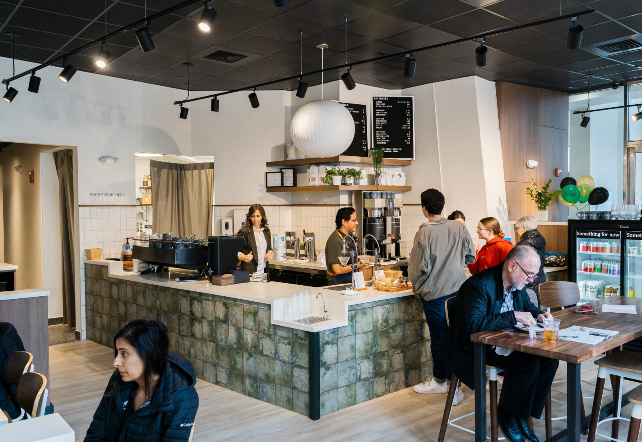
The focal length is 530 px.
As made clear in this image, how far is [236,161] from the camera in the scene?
24.1 ft

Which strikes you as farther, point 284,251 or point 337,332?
point 284,251

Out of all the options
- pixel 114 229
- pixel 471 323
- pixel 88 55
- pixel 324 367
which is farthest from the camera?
pixel 114 229

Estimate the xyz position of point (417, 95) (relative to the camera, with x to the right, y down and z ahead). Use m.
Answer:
(1.29, -1.67, 7.07)

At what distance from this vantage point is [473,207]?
664 centimetres

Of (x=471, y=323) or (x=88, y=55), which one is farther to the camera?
(x=88, y=55)

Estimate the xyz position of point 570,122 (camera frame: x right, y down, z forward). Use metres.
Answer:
(3.67, -1.45, 7.79)

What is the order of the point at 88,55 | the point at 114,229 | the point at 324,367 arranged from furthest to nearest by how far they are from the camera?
the point at 114,229 → the point at 88,55 → the point at 324,367

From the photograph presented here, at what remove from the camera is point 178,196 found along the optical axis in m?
7.79

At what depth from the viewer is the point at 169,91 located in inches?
283

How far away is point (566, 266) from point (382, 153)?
2.75 metres

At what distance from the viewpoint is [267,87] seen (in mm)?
7199

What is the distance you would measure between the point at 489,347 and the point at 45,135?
17.8ft

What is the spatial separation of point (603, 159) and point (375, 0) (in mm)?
4946

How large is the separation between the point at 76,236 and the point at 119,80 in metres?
2.03

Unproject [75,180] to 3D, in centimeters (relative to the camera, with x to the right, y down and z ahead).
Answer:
(-298, -49, 645)

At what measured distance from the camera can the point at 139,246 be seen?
581 cm

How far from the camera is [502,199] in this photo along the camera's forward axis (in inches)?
267

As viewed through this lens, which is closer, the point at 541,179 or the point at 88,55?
the point at 88,55

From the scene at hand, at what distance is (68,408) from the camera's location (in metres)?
4.22

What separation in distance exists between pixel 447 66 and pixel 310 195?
7.85 ft

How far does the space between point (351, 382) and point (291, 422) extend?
559 mm

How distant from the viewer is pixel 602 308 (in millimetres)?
3840
